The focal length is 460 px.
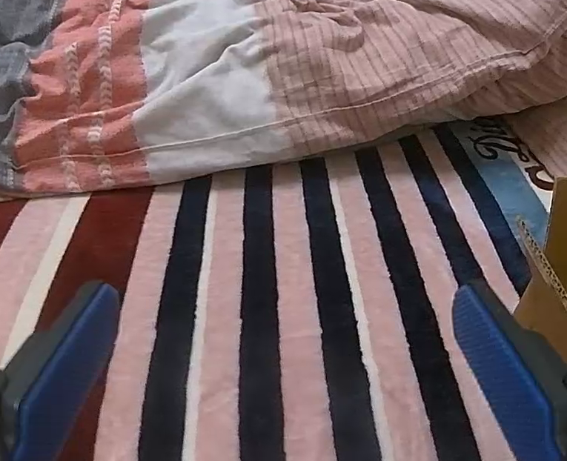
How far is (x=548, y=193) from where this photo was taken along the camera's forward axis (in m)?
0.517

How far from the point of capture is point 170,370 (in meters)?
0.334

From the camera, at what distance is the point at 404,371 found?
344mm

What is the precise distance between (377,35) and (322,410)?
0.420 meters

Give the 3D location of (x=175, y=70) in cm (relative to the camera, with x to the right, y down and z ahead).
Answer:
(-12.4, -17.9, 48.1)

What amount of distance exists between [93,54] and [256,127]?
20.6 cm

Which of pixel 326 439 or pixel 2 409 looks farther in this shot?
pixel 326 439

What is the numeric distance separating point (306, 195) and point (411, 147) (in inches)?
7.22

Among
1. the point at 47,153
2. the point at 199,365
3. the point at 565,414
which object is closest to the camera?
the point at 565,414

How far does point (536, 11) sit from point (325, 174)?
0.325m

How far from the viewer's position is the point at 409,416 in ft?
1.031

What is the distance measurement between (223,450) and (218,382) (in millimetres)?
57

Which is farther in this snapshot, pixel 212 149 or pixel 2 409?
pixel 212 149

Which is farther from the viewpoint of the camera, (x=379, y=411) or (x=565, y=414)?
(x=379, y=411)

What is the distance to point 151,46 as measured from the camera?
0.487 m

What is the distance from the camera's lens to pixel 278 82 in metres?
0.492

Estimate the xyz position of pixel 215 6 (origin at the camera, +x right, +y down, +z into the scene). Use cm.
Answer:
(-8.8, -28.2, 52.3)

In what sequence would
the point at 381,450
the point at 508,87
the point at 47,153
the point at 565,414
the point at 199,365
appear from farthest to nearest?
the point at 508,87 > the point at 47,153 > the point at 199,365 > the point at 381,450 > the point at 565,414

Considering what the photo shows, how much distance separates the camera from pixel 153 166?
1.581ft

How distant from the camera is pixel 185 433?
297 mm

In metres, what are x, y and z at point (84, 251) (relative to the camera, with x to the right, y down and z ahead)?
(-0.193, 0.026, 0.416)

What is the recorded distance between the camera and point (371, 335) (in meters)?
0.370

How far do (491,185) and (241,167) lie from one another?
0.310 m
